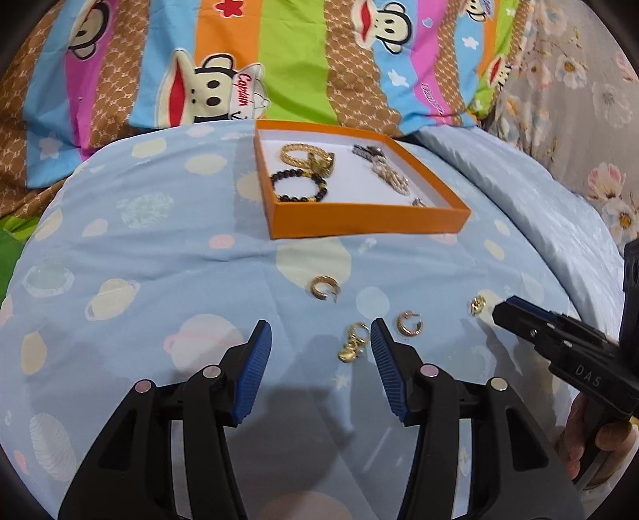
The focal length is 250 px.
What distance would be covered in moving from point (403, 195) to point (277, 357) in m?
0.231

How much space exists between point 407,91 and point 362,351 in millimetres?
635

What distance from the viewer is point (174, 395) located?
0.066 metres

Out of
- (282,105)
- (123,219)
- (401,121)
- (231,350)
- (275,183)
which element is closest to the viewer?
(231,350)

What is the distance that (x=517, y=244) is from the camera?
0.893ft

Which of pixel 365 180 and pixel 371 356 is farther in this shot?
pixel 365 180

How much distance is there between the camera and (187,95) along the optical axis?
1.044 feet

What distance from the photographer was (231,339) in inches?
4.90

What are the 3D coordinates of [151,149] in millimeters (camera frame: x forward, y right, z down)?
(245, -220, -145)

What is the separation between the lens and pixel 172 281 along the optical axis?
13.8cm

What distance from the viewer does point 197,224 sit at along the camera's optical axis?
0.175 meters

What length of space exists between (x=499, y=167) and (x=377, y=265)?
1.673 feet

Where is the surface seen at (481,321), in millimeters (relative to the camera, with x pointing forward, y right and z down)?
(164, 132, 50)

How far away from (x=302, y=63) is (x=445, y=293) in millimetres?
482

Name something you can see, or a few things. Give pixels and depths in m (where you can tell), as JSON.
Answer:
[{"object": "black bead bracelet", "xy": [300, 186]}, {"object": "gold bracelet", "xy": [304, 156]}, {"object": "dangle earring", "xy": [354, 340], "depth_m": 0.138}, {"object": "small gold earring", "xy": [477, 304], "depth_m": 0.175}, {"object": "ring", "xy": [418, 202]}, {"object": "pearl bracelet", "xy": [389, 178]}]

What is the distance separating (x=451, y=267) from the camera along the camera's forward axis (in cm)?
20.0

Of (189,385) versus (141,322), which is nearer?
(189,385)

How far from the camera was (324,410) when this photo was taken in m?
0.108
